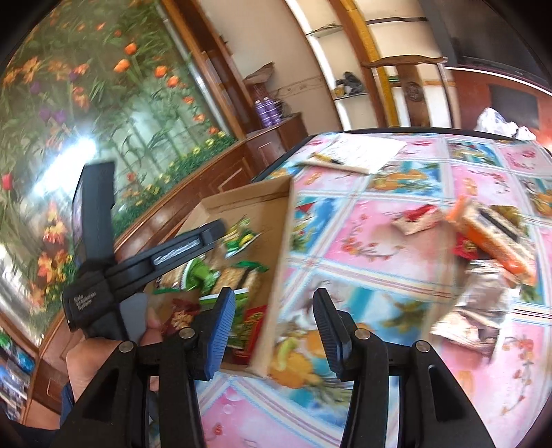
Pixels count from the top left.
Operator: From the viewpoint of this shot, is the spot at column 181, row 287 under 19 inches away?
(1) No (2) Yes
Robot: 2
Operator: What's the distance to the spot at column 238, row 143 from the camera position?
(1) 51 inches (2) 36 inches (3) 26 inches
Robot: 1
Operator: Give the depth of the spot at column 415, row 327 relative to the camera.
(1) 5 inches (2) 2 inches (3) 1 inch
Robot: 1
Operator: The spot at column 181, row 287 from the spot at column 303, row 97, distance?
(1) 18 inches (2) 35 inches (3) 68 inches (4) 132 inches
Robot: 3
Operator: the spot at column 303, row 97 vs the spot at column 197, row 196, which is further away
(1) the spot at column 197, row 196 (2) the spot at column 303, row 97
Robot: 2
